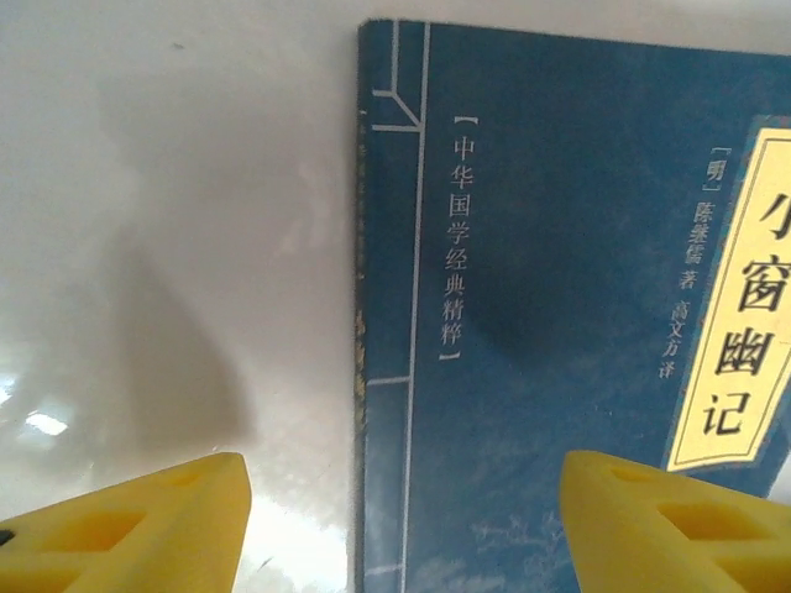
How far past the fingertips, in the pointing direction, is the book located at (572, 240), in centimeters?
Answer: 2.8 cm.
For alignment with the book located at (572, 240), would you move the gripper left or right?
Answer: Right.
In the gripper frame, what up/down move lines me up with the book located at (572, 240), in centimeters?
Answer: 3.8 cm up.
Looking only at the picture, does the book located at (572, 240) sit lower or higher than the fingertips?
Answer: Higher.
